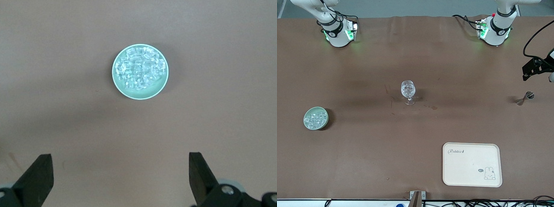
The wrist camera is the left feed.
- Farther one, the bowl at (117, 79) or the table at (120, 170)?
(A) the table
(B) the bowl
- (A) the table
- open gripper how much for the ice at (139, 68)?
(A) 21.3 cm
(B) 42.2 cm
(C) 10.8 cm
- (C) 10.8 cm
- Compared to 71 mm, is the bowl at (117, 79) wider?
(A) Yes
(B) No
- (A) Yes
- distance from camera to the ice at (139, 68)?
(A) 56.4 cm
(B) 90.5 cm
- (A) 56.4 cm
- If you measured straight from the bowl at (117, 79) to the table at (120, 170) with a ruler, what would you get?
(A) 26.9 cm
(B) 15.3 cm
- (A) 26.9 cm
